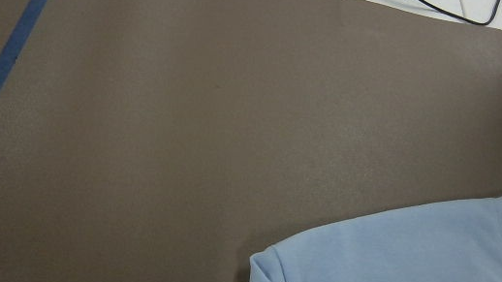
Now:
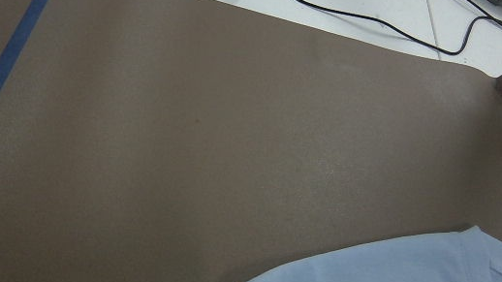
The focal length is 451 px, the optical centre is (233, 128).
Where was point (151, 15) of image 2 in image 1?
out of view
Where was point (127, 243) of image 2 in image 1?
[149, 207]
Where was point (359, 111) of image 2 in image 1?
[386, 76]
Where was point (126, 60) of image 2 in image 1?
[144, 26]
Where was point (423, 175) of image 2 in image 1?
[455, 141]
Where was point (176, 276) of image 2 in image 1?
[200, 240]
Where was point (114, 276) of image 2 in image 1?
[136, 240]
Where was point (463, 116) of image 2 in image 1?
[496, 81]
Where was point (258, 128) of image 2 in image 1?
[281, 93]
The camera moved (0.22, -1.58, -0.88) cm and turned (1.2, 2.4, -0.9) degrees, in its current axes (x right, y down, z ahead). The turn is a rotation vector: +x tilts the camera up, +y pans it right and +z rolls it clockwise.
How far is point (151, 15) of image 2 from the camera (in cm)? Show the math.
Match in image 1: out of view, so can't triangulate
Depth by eye ≈ 32.5 cm
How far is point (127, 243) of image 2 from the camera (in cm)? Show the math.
Match in image 1: (149, 207)
Lens distortion: small
Without the rotation = (149, 207) rotated by (-1.2, -2.4, 0.9) degrees = (128, 216)
Shift in y = 216 - 243 = -27 px
Pixels from centre = 216 - 128 = 88 px
Depth = (focal length · move down - pixels from centre · move ahead) / shift = (451 · (-1.58) - 88 · (-0.88)) / (-27) = (-712.58 - (-77.44)) / (-27) = -635.14 / (-27) = 23.5 cm
